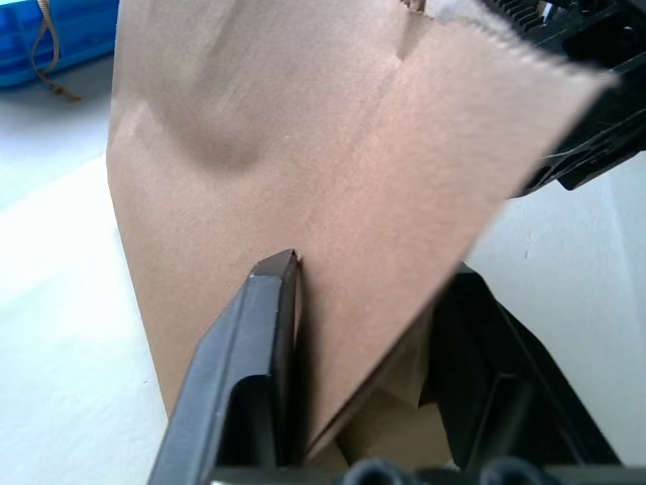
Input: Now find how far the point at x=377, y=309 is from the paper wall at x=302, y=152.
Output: 0.052 m.
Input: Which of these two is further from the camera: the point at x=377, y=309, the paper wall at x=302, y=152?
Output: The paper wall at x=302, y=152.
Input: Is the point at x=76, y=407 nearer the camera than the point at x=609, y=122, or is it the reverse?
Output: The point at x=609, y=122.
